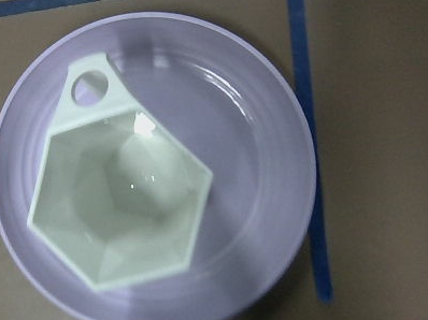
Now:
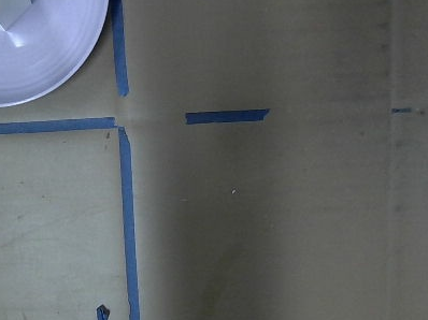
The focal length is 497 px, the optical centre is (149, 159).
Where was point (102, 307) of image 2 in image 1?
out of view
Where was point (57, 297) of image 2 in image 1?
out of view
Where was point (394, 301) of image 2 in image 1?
out of view
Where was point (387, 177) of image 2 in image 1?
out of view
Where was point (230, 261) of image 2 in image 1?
out of view
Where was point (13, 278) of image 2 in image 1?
out of view
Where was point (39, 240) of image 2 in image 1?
out of view
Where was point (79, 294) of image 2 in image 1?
out of view
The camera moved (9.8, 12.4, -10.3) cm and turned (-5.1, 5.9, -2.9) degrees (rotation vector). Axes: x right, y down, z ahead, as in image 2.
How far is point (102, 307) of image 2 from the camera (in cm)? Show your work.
Same point in image 1: out of view, so can't triangulate
Depth ≈ 47.3 cm
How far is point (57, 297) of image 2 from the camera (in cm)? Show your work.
Same point in image 1: out of view, so can't triangulate
Depth ≈ 47.3 cm
